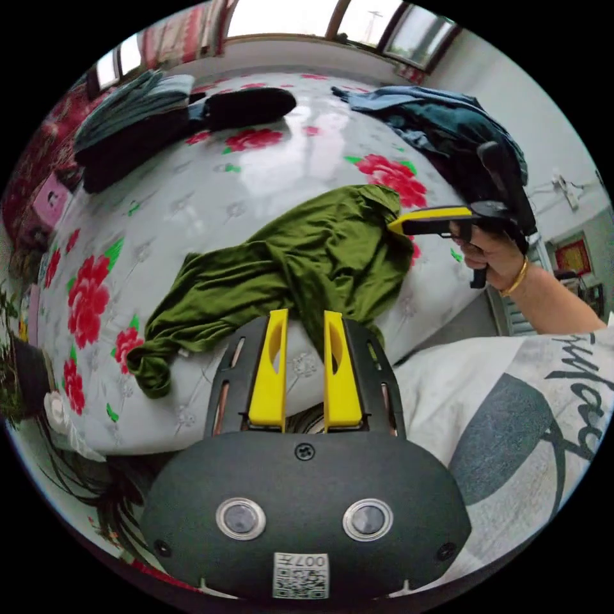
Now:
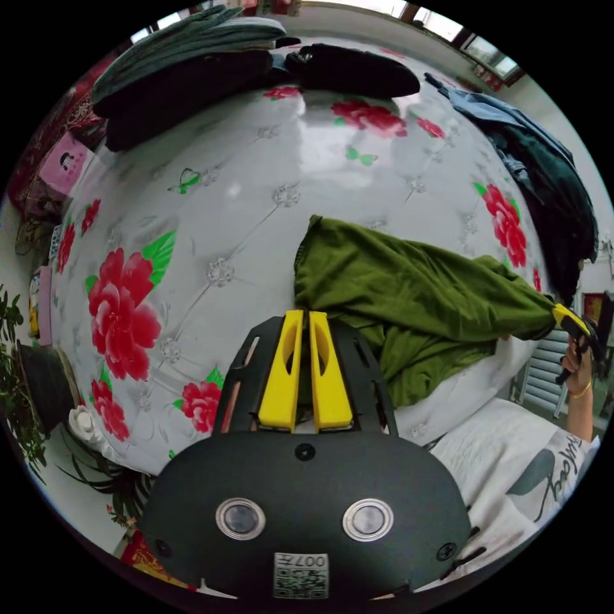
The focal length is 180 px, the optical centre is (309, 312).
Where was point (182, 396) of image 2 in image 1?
[116, 344]
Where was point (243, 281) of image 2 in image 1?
[154, 255]
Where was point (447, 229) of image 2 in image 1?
[302, 192]
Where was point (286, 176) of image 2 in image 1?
[185, 193]
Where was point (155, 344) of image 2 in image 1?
[105, 309]
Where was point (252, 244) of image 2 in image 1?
[161, 234]
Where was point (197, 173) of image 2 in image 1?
[139, 203]
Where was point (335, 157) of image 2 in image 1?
[216, 174]
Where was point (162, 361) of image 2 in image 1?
[107, 320]
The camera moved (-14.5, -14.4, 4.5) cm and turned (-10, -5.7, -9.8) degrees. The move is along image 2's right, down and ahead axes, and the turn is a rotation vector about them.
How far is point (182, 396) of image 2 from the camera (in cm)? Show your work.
Match in image 1: (116, 344)
Lens distortion: too large to triangulate
Estimated depth ≈ 18.0 cm
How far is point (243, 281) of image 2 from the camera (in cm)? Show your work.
Match in image 1: (154, 255)
Lens distortion: too large to triangulate
Estimated depth ≈ 18.4 cm
